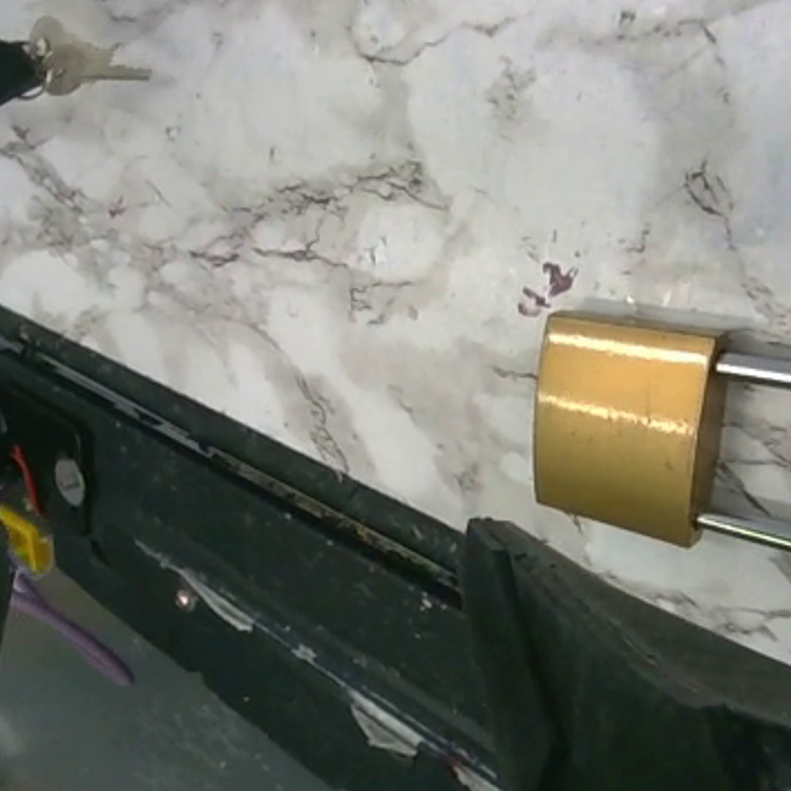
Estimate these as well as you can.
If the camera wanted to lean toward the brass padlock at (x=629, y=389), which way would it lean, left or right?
right
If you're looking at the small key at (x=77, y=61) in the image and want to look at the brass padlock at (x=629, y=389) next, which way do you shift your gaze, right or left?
right
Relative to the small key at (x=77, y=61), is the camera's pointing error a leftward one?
no
